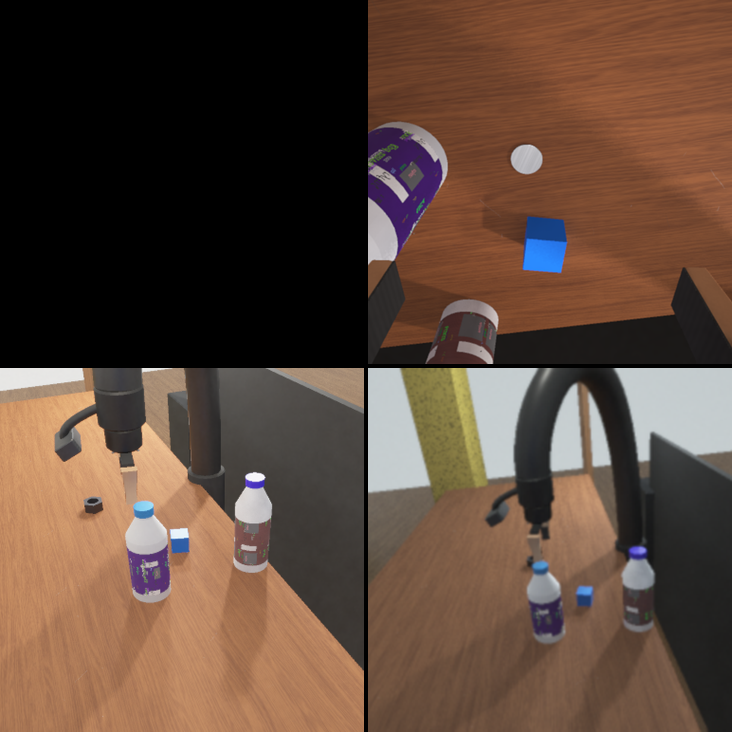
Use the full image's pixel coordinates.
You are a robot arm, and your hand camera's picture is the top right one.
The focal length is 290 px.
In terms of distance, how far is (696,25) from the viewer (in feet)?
0.650

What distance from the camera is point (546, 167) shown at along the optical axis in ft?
0.785

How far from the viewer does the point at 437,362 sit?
0.245 metres

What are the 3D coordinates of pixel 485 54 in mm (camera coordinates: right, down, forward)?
(-44, -87, 200)

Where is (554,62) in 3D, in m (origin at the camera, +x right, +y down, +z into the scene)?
(0.003, -0.083, 0.204)

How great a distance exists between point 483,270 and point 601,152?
16.1 cm

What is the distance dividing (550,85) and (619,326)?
0.611 metres

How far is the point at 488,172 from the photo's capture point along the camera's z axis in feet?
0.784

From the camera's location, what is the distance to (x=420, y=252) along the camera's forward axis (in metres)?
0.273

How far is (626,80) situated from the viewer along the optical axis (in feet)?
0.695

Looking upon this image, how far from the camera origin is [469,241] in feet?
0.882

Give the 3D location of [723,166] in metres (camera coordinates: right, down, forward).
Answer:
(0.143, -0.013, 0.246)

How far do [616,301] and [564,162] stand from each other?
0.170m

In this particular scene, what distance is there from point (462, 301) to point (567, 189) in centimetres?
16.4

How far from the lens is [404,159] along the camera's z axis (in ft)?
0.581

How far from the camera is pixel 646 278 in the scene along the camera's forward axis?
0.299 m

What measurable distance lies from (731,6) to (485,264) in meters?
0.278
